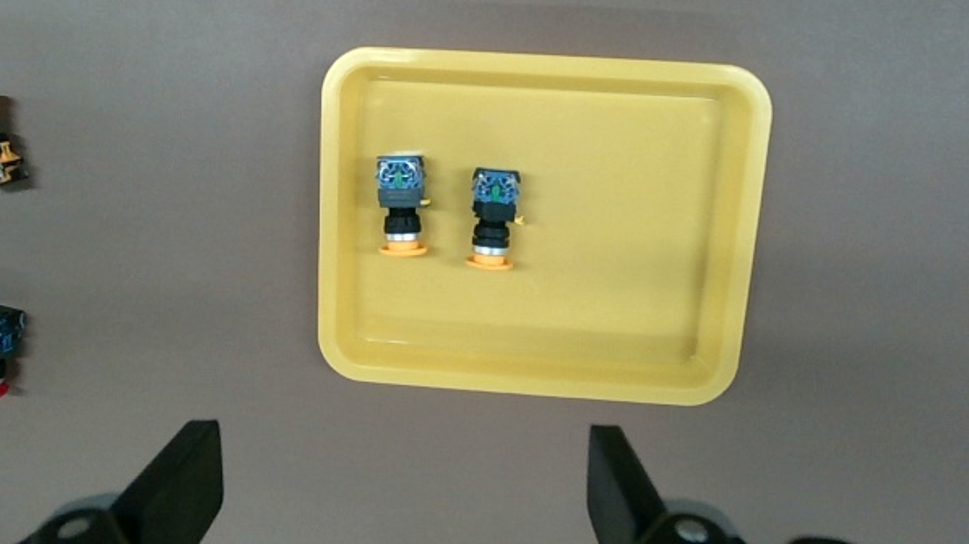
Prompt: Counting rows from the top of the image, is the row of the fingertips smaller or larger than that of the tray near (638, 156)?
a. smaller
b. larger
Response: b

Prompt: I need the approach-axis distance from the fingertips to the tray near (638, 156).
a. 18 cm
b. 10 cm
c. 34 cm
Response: c

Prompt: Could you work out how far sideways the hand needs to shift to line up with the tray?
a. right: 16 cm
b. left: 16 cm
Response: a

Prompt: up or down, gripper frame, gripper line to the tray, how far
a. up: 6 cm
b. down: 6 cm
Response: a

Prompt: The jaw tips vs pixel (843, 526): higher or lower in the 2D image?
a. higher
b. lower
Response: a

